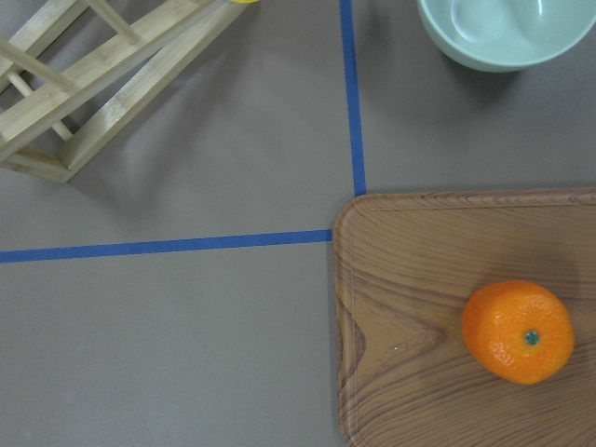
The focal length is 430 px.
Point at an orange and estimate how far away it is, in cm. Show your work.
Position in the image: (516, 325)
Opposite edges: (518, 280), (518, 383)
Apparent size = 383 − 280 = 103 px
Real size ≈ 7.0 cm
Depth = focal length × real size / apparent size = 430 × 7.0 / 103 = 29.2 cm
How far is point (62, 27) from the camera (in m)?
0.381
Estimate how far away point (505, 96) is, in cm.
36.1
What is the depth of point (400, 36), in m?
0.368
